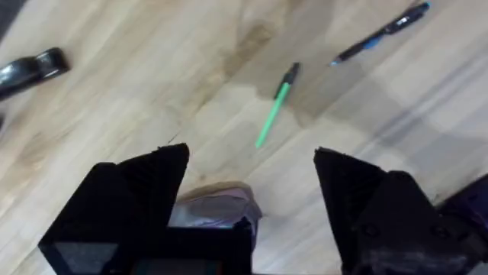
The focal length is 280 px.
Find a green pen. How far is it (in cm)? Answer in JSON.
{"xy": [288, 79], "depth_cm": 41.8}
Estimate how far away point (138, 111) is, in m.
0.469
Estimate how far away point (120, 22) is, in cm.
43.0
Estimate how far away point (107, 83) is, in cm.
46.1
